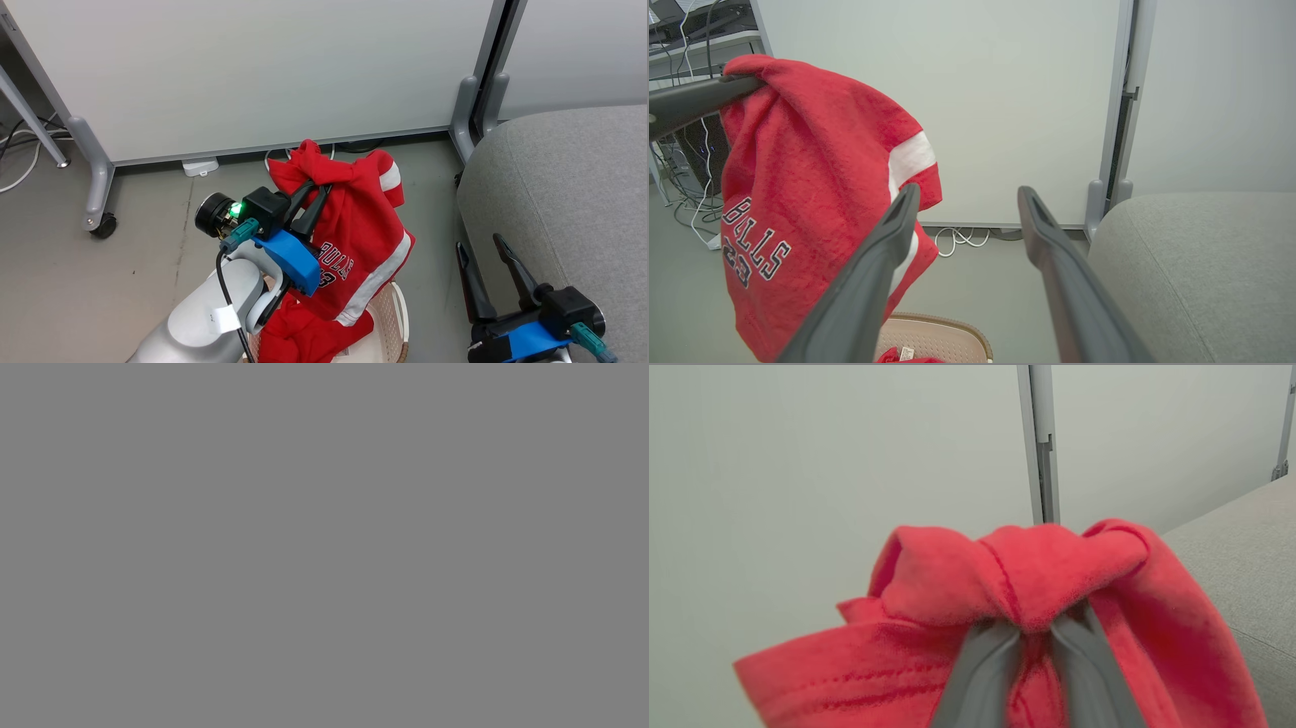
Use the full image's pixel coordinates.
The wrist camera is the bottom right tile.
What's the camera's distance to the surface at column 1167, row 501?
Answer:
About 104.2cm
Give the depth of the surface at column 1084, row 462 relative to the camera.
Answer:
About 84.9cm
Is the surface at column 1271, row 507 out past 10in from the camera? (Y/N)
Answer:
Y
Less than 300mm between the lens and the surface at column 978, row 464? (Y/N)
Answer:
N
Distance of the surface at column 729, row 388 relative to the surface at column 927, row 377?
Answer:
About 25.7cm
